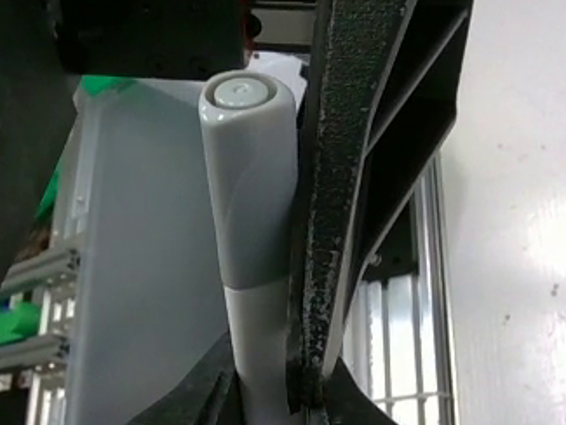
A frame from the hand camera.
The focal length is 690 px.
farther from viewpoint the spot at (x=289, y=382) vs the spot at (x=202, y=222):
the spot at (x=202, y=222)
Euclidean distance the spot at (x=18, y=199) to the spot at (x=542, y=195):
47.0 cm
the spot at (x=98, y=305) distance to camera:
85.1 cm
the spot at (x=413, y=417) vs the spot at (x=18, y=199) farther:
the spot at (x=413, y=417)
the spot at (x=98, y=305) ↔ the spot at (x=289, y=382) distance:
77.9 cm
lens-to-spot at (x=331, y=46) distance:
9.7 cm
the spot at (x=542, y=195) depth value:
52.8 cm
